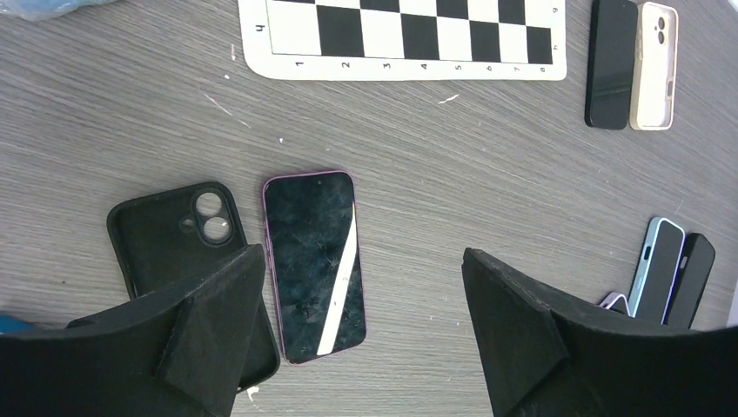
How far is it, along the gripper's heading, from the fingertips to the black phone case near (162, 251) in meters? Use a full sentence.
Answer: Along where the gripper points, the separation between its tips and the black phone case near (162, 251) is 0.054 m.
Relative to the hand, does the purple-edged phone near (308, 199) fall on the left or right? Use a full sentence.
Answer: The lateral correction needed for the purple-edged phone near (308, 199) is to the left.
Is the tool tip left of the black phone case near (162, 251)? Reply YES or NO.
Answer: NO.
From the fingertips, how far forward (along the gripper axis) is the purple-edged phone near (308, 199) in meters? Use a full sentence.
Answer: The axial distance from the jaws to the purple-edged phone near (308, 199) is 0.106 m.
